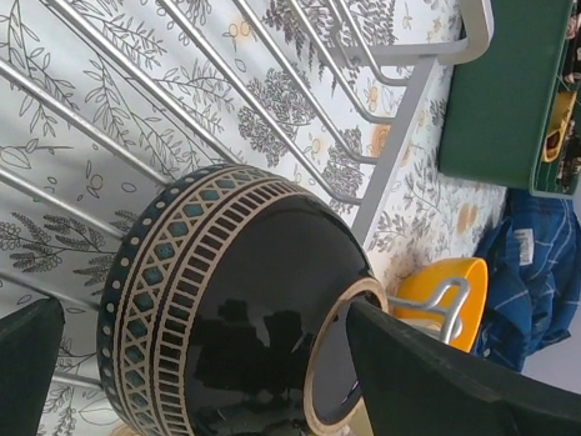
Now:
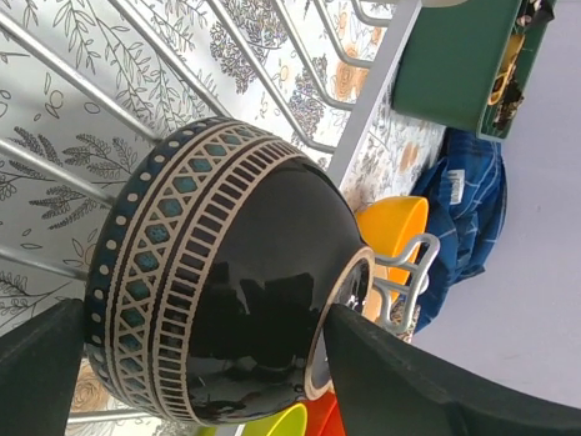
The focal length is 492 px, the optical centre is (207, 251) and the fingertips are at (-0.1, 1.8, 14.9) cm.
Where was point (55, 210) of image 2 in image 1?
[97, 278]
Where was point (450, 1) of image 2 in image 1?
[465, 58]
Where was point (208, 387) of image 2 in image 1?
[229, 421]
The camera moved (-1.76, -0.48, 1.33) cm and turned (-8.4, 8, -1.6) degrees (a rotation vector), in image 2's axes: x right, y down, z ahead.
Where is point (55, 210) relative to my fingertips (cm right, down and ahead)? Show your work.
Match in image 1: (97, 278)
Lens distortion: small
With the camera's turn undone = (97, 278) rotated by (8.4, -8, 1.6) degrees = (22, 201)
Disparity in x = 22 - 55 = -33 px
Pixels from centre = 22 - 207 = -185 px
Depth = (focal length × move right - pixels from centre × move ahead) / disparity = (492 × (-1.76) - (-185) × 1.33) / (-33) = (-865.92 - (-246.05)) / (-33) = -619.87 / (-33) = 18.8 cm
Right of the camera = (x - centre x) × depth / focal length = (55 - 207) × 18.8 / 492 = -5.8 cm
Down from the camera = (y - centre y) × depth / focal length = (210 - 251) × 18.8 / 492 = -1.6 cm
From the fingertips = (right, down, depth) - fingertips = (-5.8, -1.6, 18.8) - (-0.1, 1.8, 14.9) = (-5.7, -3.4, 3.9) cm
If I closed now, would that point be between the fingertips? no
